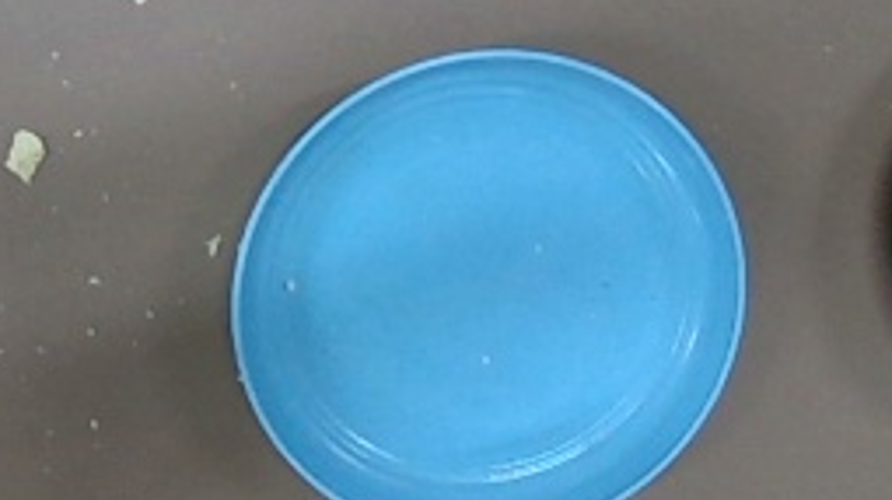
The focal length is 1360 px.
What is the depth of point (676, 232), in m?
0.526
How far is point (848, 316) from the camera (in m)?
0.547
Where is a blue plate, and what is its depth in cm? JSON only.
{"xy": [487, 302], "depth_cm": 53.6}
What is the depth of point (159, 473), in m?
0.555
